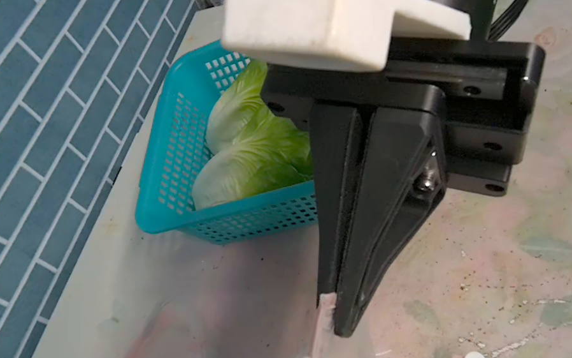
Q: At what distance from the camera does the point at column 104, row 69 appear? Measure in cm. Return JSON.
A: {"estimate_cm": 67.7}
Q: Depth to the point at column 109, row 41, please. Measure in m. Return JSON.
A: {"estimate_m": 0.688}
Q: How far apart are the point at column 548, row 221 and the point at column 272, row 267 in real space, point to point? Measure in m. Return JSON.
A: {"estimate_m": 0.276}
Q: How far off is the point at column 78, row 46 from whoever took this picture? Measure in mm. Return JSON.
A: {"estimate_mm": 635}
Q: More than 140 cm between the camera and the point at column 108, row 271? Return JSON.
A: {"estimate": false}
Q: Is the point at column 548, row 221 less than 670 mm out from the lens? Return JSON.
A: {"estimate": true}
